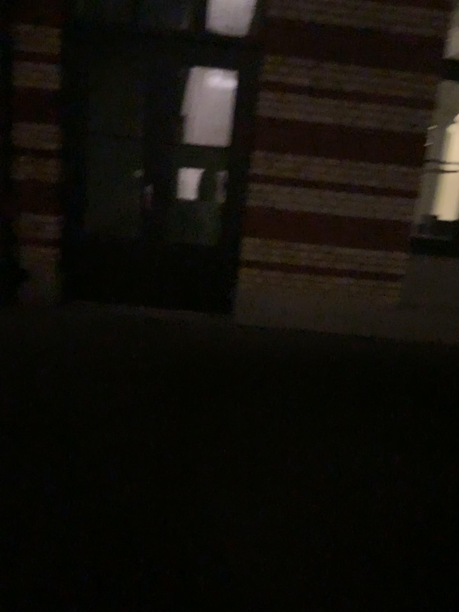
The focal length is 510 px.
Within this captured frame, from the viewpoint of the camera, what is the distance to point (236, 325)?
4840 millimetres

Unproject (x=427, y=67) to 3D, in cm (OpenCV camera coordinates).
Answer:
(171, -199, 438)

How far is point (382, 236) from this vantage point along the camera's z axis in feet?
15.5

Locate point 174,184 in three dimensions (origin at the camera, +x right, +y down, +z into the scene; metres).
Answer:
(-0.51, -1.08, 4.81)

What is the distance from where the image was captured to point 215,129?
15.5 ft

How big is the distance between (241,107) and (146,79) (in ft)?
2.91

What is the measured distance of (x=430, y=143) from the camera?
14.9 ft

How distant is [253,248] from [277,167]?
76 cm

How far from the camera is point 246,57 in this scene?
4480 mm

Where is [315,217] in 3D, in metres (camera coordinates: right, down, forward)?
(0.80, -0.75, 4.68)

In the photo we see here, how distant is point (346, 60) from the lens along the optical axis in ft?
14.3

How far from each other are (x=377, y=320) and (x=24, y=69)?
12.6 ft

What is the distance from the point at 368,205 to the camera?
184 inches

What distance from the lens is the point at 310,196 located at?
4633 millimetres

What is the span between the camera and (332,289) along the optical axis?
15.9 feet

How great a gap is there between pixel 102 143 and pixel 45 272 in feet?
4.26
